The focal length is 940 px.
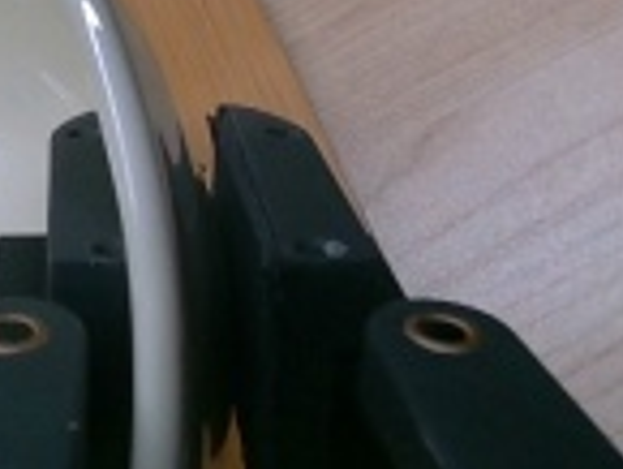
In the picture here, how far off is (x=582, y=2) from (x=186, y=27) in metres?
0.070

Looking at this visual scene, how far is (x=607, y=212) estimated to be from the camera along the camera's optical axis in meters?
0.161

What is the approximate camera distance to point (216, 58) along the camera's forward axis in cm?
17.8

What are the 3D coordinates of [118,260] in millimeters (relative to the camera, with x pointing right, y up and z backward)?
(-16, -2, -77)

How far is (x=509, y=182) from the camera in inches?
6.51

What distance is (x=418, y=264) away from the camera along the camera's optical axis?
6.46 inches

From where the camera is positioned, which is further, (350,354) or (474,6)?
(474,6)

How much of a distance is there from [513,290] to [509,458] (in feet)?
0.329

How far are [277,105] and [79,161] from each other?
8.6 centimetres

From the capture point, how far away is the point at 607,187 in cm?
16.2

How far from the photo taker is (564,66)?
0.555 ft

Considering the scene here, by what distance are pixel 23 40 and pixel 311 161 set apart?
8.2 cm

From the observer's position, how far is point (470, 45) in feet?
0.568

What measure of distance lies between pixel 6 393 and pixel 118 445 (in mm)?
17

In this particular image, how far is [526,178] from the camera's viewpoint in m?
0.165

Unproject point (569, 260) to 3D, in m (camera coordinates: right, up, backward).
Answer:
(0.039, -0.003, -0.160)

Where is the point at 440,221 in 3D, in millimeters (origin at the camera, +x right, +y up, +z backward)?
(20, 3, -165)

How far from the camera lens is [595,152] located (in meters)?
0.164

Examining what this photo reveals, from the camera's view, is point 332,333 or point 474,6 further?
point 474,6

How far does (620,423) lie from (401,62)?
0.222ft
